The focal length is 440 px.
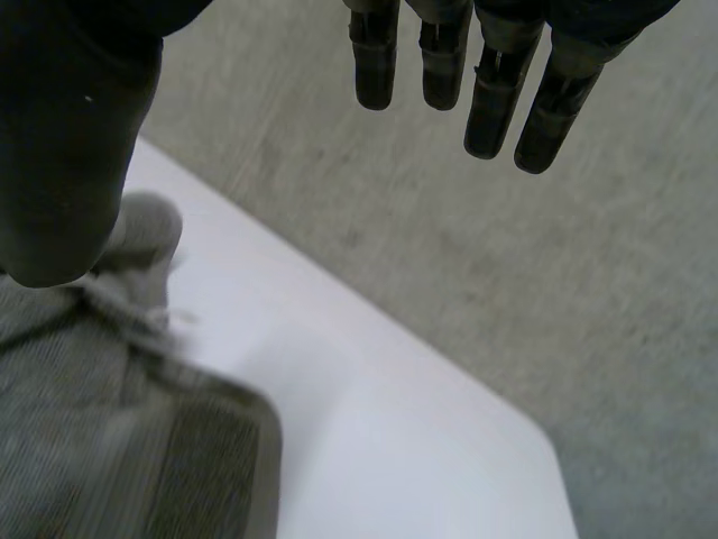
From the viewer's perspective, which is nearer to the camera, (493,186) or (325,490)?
(325,490)

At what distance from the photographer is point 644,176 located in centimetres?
57.0

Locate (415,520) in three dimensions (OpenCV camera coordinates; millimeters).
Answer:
(55, 231, 399)

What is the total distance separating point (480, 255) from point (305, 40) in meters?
0.397

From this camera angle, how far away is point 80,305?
0.935ft

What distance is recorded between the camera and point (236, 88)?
2.190 feet

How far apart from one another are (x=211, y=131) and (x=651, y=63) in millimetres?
612

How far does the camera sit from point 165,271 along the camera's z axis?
43.8 cm

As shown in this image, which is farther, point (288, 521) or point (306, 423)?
point (306, 423)

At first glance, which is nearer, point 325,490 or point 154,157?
point 325,490

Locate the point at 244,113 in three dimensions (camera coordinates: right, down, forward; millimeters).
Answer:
(-170, -233, 677)

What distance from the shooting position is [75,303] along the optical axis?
11.11 inches

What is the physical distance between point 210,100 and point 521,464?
0.692 meters

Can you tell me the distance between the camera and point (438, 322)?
2.297ft

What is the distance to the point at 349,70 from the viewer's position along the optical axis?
24.43 inches

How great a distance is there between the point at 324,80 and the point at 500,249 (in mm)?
353

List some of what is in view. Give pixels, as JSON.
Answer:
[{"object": "towel", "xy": [98, 425]}]

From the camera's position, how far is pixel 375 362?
58.1 cm
